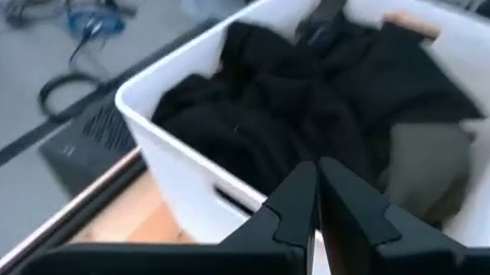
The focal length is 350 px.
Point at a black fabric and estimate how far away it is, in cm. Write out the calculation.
Position in the image: (303, 100)
Opposite edges: (153, 116), (460, 91)
Apparent size = sqrt((460 - 153)^2 + (116 - 91)^2) = 308 px
Physical size: about 29.7 cm
Distance = focal length * physical size / apparent size = 350 * 29.7 / 308 = 33.8 cm
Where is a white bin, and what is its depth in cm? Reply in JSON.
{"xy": [486, 53], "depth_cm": 44.7}
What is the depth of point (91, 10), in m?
2.149
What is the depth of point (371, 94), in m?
0.335
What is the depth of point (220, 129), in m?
0.294
